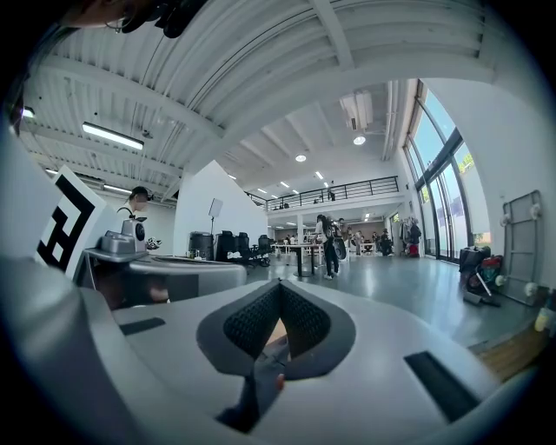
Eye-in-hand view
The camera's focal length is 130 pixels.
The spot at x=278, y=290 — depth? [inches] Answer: About 3.8 in
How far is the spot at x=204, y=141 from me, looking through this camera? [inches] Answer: About 76.1 in
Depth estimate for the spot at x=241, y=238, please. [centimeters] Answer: About 381.0 cm
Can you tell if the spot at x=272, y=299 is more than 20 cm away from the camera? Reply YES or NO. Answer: NO
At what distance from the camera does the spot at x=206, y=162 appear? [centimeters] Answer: About 223.1 cm
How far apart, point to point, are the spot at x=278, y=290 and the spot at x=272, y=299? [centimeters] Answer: About 0.9 cm
